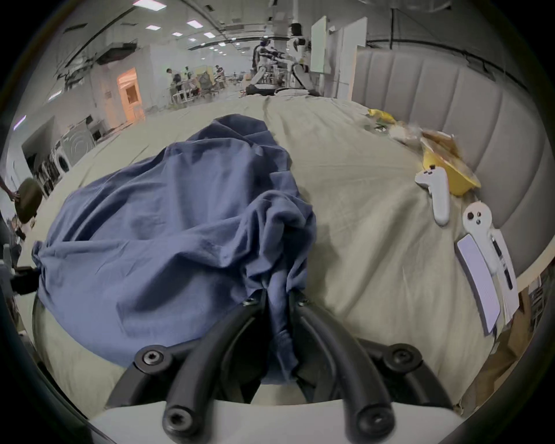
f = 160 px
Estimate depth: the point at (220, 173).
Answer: About 17 cm from the camera.
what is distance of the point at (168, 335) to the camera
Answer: Somewhere near 8 cm.
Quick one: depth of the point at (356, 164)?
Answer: It's roughly 24 cm from the lens.
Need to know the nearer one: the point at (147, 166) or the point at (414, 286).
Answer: The point at (414, 286) is nearer.
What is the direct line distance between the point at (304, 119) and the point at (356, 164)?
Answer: It comes to 23 cm.
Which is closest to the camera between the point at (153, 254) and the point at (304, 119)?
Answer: It looks like the point at (153, 254) is nearer.
